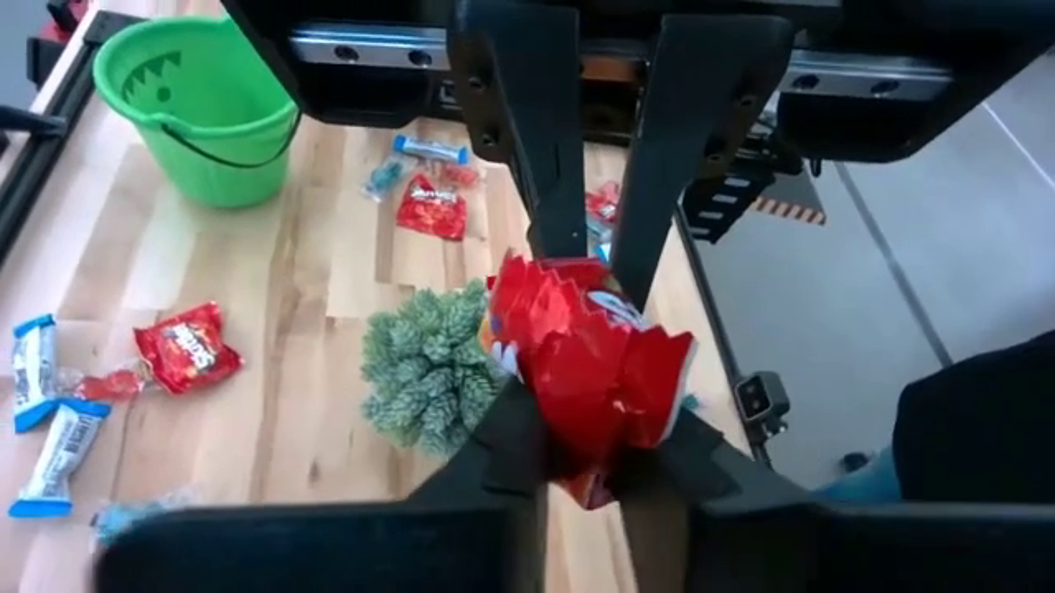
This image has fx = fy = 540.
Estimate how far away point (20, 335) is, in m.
0.43
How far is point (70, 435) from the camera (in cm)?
39.8
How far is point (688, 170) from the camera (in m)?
0.12
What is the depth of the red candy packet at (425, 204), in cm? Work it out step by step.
Real span ≈ 7.3 cm
Endpoints: (404, 198), (464, 216)
Apparent span = √((464 − 404)² + (216 − 198)²) = 63 px
Distance = focal length × real span ÷ apparent span = 540 × 7.3 ÷ 63 = 62.6 cm
